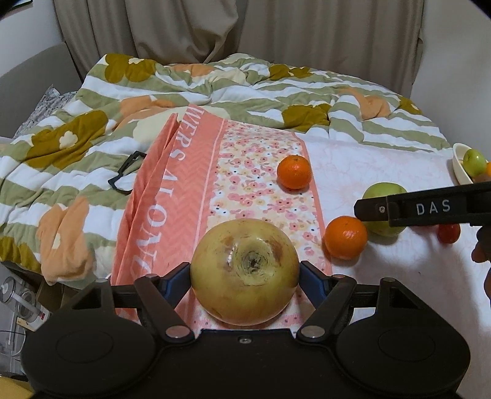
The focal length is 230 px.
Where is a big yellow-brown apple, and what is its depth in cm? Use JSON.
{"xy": [244, 262], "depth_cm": 11.8}
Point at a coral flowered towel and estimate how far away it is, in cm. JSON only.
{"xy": [208, 171], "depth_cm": 24.8}
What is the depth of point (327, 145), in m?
0.286
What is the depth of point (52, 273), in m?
0.384
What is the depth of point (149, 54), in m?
0.955
